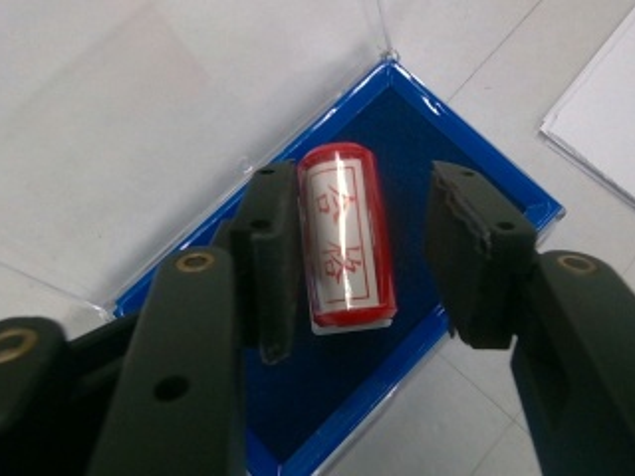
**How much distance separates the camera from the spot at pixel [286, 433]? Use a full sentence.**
From the viewpoint of this photo, the spot at pixel [286, 433] is 13.4 cm away.

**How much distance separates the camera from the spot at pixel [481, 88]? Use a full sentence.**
From the viewpoint of this photo, the spot at pixel [481, 88] is 17.0 cm away.

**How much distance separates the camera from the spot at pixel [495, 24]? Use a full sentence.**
From the viewpoint of this photo, the spot at pixel [495, 24] is 17.6 cm away.

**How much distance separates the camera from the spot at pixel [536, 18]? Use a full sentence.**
From the viewpoint of this photo, the spot at pixel [536, 18] is 17.6 cm away.

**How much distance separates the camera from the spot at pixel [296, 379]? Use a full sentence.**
From the viewpoint of this photo, the spot at pixel [296, 379] is 13.7 cm away.

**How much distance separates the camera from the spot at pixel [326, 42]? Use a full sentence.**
From the viewpoint of this photo, the spot at pixel [326, 42] is 17.8 cm away.

